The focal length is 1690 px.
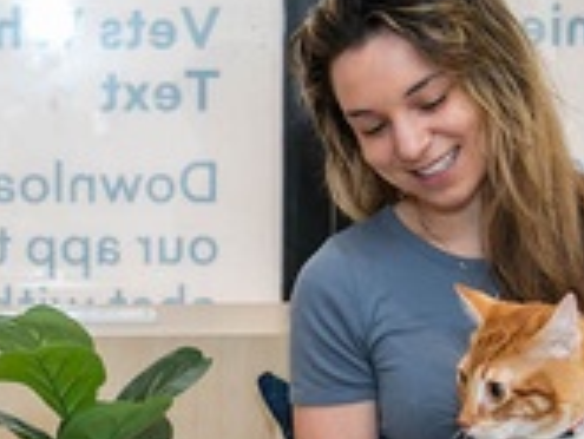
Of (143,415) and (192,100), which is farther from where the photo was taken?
(192,100)

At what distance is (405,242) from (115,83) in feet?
4.10

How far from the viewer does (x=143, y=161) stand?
3.44 metres

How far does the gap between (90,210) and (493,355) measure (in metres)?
1.67

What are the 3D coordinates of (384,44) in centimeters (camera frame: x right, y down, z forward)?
(11, -22, 222)

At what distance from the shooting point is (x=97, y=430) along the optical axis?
1.83m

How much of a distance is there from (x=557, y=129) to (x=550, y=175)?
67 mm

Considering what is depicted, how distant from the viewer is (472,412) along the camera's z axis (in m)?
1.89

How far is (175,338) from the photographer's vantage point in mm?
2853

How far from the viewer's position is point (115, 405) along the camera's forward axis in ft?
6.04

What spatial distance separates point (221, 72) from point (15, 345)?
1.59 m

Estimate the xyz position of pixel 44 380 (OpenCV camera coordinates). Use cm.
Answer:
(-27, 18, 185)

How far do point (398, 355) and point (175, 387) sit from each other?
40 cm

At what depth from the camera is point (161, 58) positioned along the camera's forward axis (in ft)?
11.3

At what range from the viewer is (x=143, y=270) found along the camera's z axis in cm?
346

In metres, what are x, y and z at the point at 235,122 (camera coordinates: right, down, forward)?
(-0.12, -0.20, 3.47)

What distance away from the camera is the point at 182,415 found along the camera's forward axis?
2.84m

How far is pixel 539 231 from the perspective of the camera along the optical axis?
2217 mm

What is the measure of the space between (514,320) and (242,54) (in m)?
1.62

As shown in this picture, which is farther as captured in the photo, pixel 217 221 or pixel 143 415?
pixel 217 221
